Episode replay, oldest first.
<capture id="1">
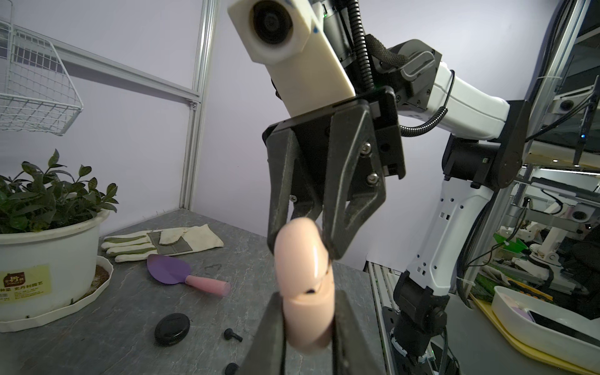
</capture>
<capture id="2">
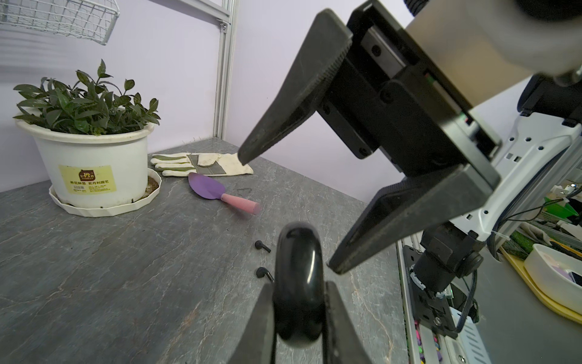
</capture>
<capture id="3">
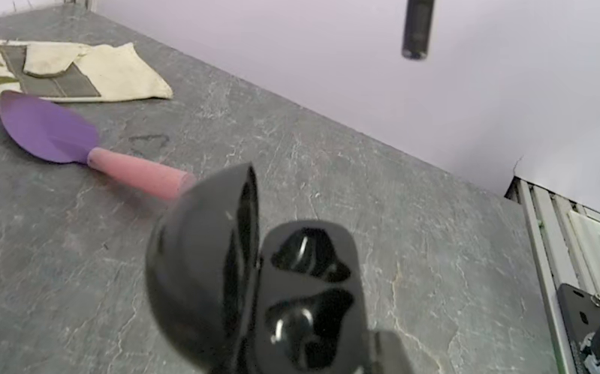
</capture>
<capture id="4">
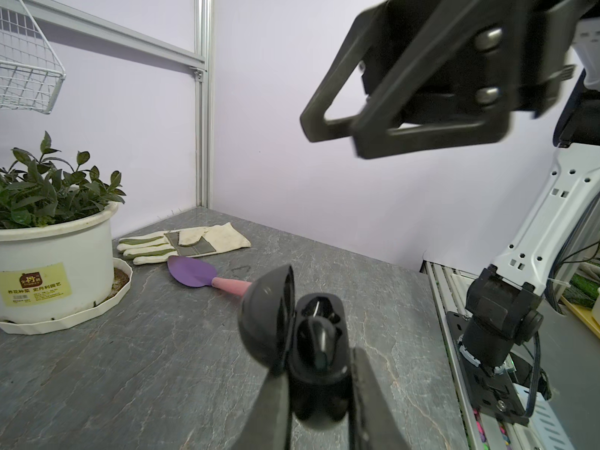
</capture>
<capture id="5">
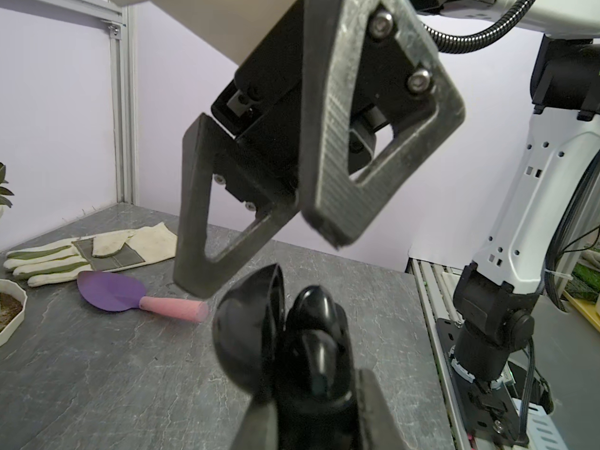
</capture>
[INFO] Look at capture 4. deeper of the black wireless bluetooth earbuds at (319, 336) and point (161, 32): point (161, 32)
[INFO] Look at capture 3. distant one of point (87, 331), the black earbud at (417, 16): point (87, 331)
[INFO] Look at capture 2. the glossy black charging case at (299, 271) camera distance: 8 cm
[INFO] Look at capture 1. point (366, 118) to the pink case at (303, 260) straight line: 8 cm
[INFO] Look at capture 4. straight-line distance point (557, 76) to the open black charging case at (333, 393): 15 cm
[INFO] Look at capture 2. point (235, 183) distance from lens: 57 cm
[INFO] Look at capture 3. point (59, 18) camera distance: 70 cm
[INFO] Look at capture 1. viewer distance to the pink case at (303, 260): 8 cm
